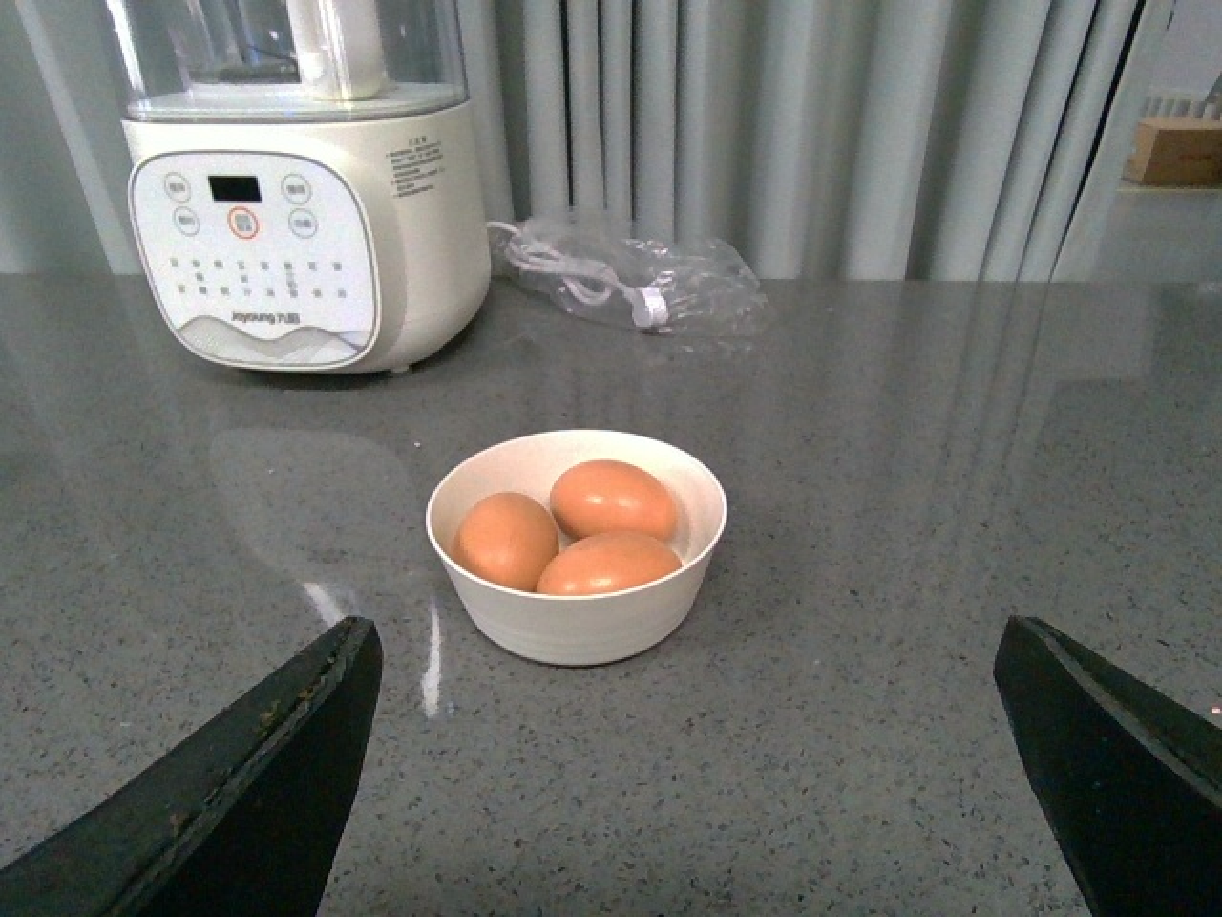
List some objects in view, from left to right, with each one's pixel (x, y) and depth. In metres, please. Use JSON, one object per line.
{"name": "white kitchen appliance", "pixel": [306, 188], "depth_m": 0.424}
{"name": "brown egg", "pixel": [505, 539], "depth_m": 0.292}
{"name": "brown egg", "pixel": [589, 499], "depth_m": 0.324}
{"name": "clear plastic bag", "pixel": [589, 264], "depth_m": 0.646}
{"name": "white cable", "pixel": [590, 283], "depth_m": 0.643}
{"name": "white bowl", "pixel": [606, 629], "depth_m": 0.270}
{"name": "brown egg", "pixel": [621, 560], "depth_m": 0.276}
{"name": "white curtain", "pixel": [961, 140], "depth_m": 0.652}

